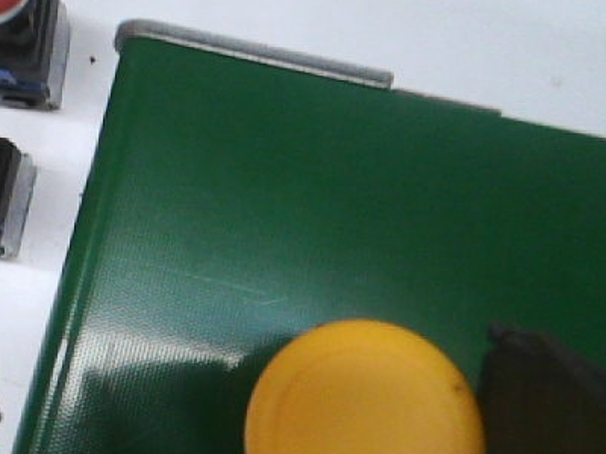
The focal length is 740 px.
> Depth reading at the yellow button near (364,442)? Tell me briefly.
Along the camera's viewing axis, the yellow button near (364,442) is 0.120 m out.
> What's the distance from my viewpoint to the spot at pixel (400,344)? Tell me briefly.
From the lens, the spot at pixel (400,344) is about 0.124 m away.
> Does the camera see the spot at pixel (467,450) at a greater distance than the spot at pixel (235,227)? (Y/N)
N.
